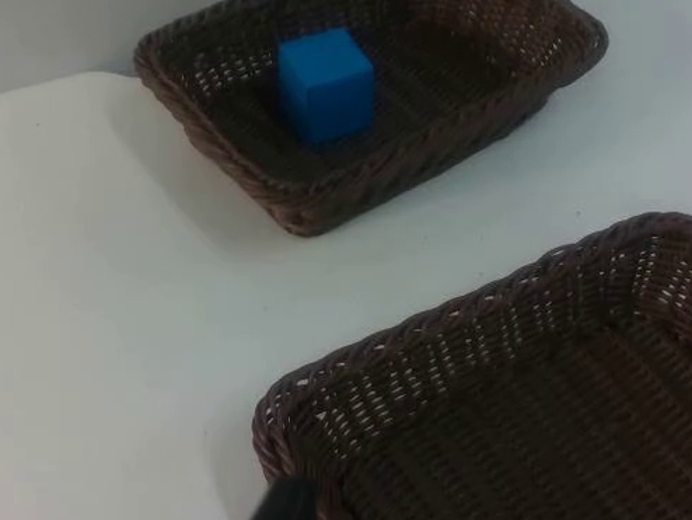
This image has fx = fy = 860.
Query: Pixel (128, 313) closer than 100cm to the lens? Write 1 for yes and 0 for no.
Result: 1
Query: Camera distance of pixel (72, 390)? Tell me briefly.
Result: Estimated at 48.7cm.
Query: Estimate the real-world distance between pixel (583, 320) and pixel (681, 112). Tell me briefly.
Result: It comes to 24.6cm.
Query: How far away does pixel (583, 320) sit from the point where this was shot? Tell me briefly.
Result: Estimated at 50.9cm.
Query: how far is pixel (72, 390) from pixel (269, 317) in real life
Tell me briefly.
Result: Straight line: 12.2cm.
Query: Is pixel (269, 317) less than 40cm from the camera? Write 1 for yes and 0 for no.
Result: 0
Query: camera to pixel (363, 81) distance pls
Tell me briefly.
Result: Estimated at 57.7cm.
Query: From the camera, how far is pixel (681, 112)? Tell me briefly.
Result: About 66.9cm.
